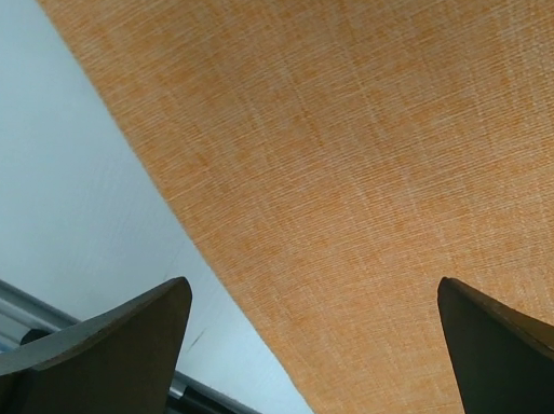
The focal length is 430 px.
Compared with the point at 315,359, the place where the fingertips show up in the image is higher.
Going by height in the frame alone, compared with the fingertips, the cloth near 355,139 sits higher.
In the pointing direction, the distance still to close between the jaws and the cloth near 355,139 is 80 mm.
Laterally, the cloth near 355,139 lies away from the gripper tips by 23 mm to the right.
